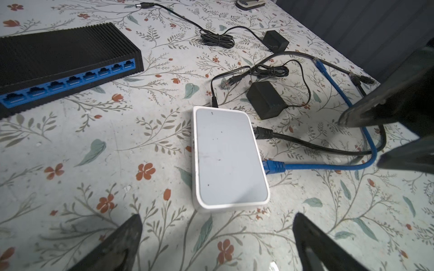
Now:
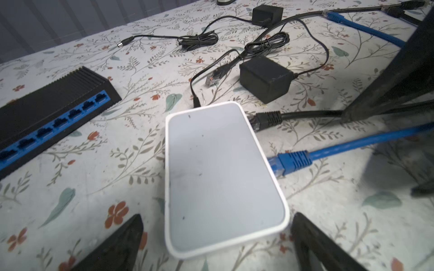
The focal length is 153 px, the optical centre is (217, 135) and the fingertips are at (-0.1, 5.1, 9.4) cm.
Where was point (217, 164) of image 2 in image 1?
[231, 155]
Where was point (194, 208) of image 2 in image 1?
[215, 180]
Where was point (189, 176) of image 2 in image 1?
[212, 158]
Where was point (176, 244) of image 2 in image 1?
[203, 199]
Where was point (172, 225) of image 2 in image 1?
[200, 188]
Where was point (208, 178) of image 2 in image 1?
[224, 163]
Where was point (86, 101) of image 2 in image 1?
[117, 64]
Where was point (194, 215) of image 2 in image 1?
[215, 184]
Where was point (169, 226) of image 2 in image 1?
[199, 188]
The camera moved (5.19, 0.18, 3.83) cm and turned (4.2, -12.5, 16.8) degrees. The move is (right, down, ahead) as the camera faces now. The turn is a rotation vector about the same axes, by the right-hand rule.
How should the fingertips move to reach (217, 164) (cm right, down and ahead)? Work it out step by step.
Same point in image 1: (231, 155)
Lens distortion: small
Without the rotation = (231, 155) rotated by (-4.2, 12.5, -16.8) degrees = (273, 157)
Shift in x = 273 - 217 = 56 px
Pixels from centre = 273 - 217 = 56 px
Depth = (focal length * move right - pixels from centre * move ahead) / shift = (153 * 5.19 - 56 * 3.83) / 56 = (794.07 - 214.48) / 56 = 579.59 / 56 = 10.3 cm
Right of the camera: about 0.0 cm
Down from the camera: about 1.8 cm
From the fingertips = (right, down, depth) - fingertips = (0.0, 1.8, 10.3) - (-0.1, 5.1, 9.4) = (0.1, -3.3, 0.9) cm
Between the fingers? no
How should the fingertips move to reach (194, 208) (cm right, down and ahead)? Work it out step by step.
Same point in image 1: (215, 180)
Lens distortion: small
Without the rotation = (215, 180) rotated by (-4.2, 12.5, -16.8) degrees = (264, 188)
Shift in x = 264 - 194 = 70 px
Pixels from centre = 264 - 217 = 47 px
Depth = (focal length * move right - pixels from centre * move ahead) / shift = (153 * 5.19 - 47 * 3.83) / 70 = (794.07 - 180.01) / 70 = 614.06 / 70 = 8.8 cm
Right of the camera: about -1.3 cm
Down from the camera: about 3.9 cm
From the fingertips = (right, down, depth) - fingertips = (-1.3, 3.9, 8.8) - (-0.1, 5.1, 9.4) = (-1.2, -1.2, -0.6) cm
Between the fingers? maybe
